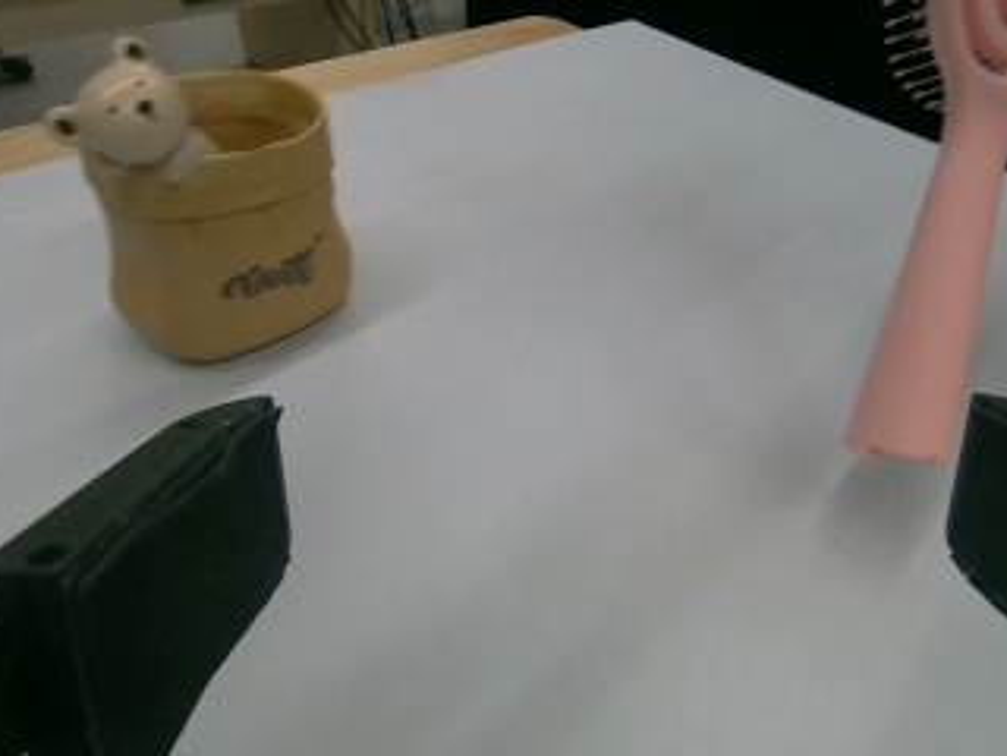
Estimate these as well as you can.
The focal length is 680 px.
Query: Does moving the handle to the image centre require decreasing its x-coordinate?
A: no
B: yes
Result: B
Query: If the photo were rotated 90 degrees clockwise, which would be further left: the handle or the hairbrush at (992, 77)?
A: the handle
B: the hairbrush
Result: A
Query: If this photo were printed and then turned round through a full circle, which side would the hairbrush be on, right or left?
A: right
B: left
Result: A
